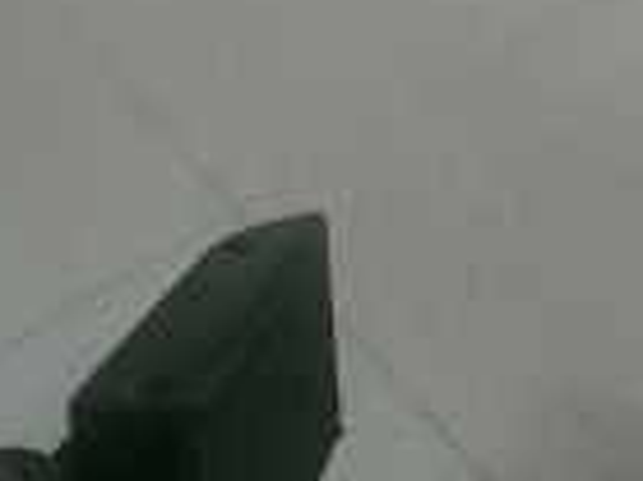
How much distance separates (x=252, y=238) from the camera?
0.10m

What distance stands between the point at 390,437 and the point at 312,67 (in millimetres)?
66

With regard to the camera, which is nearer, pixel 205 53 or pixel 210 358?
pixel 210 358

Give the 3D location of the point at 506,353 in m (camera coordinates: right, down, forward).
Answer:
(0.026, 0.016, 0.138)

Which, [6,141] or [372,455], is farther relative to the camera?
[6,141]

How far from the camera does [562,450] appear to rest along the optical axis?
0.13 metres

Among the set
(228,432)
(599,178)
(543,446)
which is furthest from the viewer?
(599,178)

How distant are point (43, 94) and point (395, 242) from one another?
60 millimetres

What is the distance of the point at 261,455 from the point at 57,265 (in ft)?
0.25

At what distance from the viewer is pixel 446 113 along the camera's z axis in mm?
162

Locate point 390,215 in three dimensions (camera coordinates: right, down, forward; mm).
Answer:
(11, -4, 152)

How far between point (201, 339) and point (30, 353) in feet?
0.23

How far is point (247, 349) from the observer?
8.0cm

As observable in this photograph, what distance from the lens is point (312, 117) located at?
0.16 meters

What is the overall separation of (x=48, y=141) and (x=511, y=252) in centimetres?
7.1

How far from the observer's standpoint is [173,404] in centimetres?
7.1

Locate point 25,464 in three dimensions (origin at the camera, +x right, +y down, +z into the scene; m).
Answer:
(-0.020, 0.015, 0.075)

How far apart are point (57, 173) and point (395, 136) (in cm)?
5.0

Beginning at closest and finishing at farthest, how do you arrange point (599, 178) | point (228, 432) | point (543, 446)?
point (228, 432) → point (543, 446) → point (599, 178)

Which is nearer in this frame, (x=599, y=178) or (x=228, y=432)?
(x=228, y=432)

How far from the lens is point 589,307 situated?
14.1 centimetres

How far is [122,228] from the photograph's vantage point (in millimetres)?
154

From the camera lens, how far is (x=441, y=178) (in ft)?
0.51
